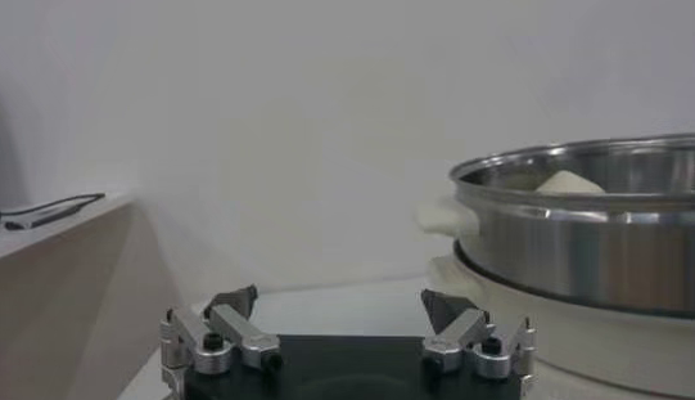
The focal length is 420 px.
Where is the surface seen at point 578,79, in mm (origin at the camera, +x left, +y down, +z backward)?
(-370, -194, -690)

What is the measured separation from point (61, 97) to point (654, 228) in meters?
0.83

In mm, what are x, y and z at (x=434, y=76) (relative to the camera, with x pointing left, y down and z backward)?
(-141, -201, -693)

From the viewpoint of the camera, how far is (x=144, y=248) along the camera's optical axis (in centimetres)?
75.0

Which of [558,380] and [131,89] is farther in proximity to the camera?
[131,89]

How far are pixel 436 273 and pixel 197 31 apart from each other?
559 millimetres

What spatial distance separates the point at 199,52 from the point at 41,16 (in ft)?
0.92

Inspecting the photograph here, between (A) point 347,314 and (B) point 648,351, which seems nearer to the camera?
(B) point 648,351

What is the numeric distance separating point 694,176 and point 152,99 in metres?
0.74

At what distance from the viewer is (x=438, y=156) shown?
0.71m

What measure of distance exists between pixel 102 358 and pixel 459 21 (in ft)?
2.91

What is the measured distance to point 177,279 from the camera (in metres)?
0.76

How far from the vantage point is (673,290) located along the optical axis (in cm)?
24.2

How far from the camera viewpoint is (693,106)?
689 mm

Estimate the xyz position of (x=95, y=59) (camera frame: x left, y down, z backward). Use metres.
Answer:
(0.431, -0.239, -0.690)

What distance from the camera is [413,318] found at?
1.998 feet

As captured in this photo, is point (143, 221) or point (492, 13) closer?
point (492, 13)

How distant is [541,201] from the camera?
0.904ft

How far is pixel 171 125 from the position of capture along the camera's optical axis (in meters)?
0.71

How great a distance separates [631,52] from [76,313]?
1066 millimetres

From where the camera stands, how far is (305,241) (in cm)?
74.2

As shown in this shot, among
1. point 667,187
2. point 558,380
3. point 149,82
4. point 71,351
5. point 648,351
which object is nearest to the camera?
point 648,351

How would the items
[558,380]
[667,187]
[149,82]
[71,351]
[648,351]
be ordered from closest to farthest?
[648,351] < [558,380] < [667,187] < [149,82] < [71,351]
